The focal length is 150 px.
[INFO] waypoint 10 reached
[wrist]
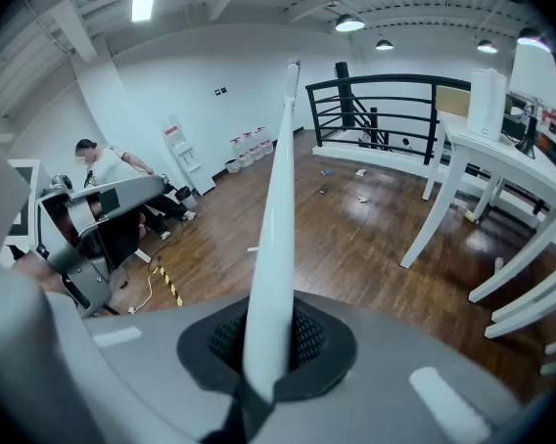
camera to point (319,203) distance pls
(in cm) 133
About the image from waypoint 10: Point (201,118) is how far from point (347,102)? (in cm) 253
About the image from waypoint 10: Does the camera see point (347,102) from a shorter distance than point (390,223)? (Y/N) N
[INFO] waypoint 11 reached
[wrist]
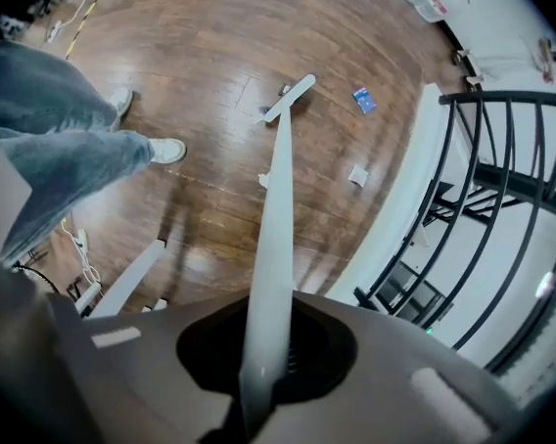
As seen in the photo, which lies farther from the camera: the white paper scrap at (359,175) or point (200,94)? white paper scrap at (359,175)
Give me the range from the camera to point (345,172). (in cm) 68
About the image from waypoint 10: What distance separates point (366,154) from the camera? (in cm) 157
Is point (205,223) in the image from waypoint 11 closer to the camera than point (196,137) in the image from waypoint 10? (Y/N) Y
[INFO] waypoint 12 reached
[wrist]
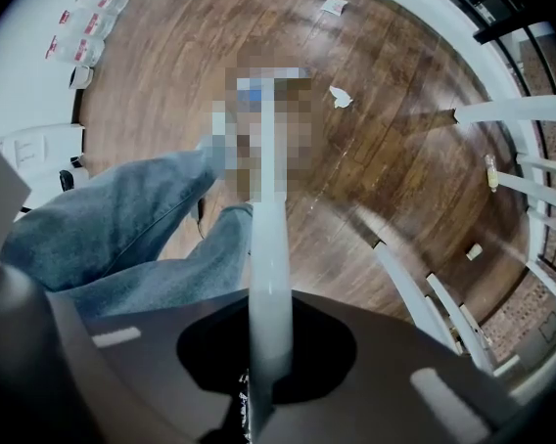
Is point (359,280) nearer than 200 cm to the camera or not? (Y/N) Y
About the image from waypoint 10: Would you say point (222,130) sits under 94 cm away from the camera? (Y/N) N
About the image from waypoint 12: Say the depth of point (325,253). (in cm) 70
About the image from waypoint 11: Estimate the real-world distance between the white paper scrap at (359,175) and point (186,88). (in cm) 91
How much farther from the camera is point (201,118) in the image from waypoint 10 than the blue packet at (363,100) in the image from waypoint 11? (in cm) 138
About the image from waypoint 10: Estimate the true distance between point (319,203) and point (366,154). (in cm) 101
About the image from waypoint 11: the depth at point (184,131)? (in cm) 49
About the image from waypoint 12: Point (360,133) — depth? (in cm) 46
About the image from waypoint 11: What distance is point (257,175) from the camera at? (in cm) 62
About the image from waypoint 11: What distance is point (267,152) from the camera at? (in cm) 59
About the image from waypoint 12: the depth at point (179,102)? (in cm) 48
